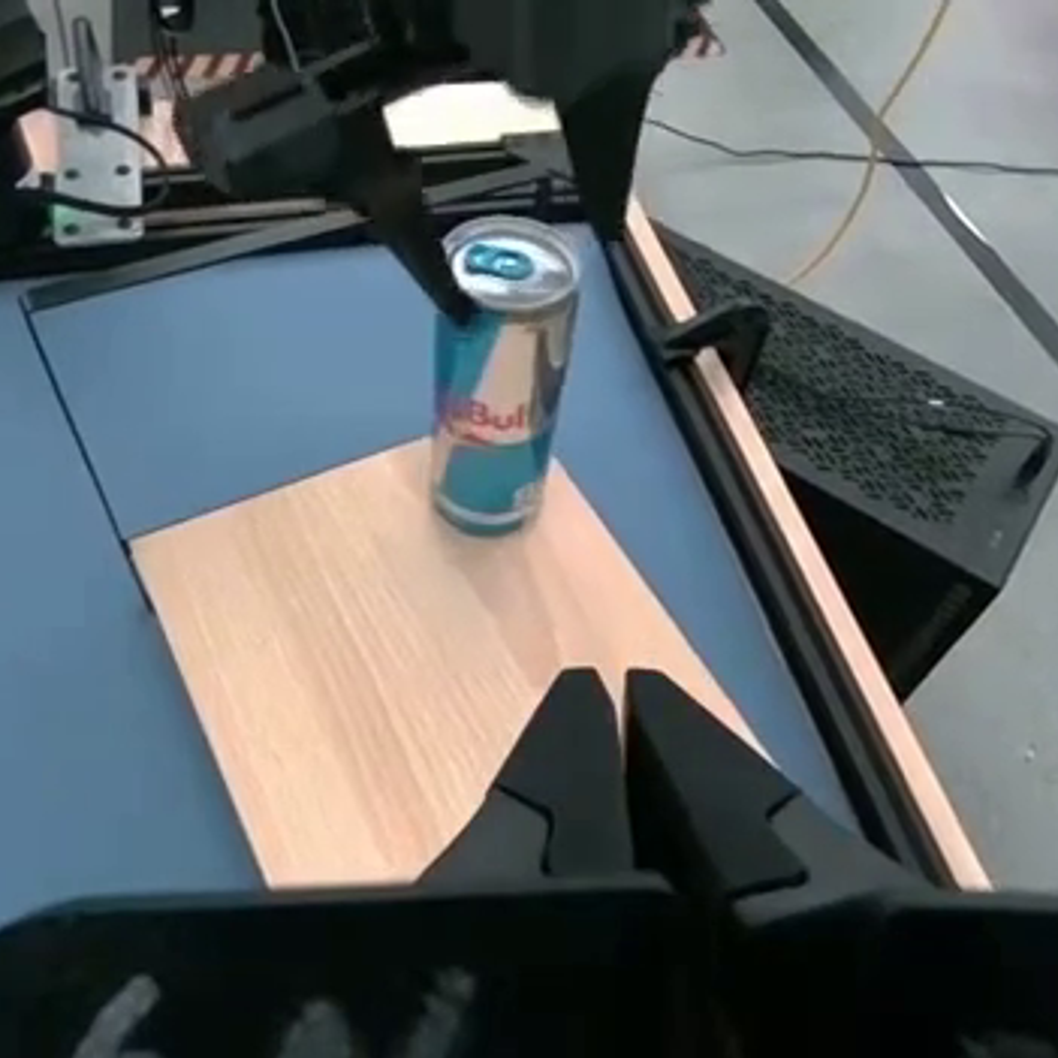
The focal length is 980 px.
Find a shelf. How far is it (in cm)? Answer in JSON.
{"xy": [399, 664], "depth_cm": 40.5}
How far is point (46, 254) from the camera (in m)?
0.58
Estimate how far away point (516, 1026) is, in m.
0.04
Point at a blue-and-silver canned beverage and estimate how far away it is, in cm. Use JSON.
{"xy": [504, 381], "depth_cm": 35.8}
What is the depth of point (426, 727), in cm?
39.0
